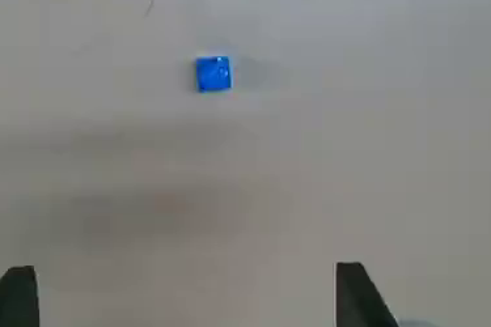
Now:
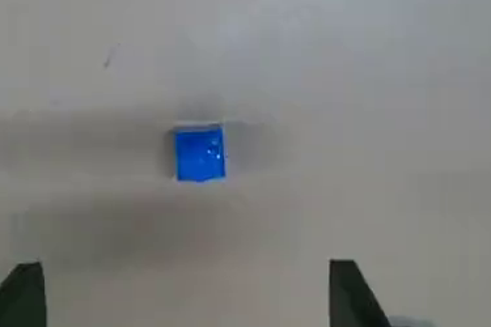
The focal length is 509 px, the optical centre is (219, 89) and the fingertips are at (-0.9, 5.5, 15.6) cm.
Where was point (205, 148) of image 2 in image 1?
[217, 68]
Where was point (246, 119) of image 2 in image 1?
[247, 53]
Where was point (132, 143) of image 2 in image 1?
[164, 69]
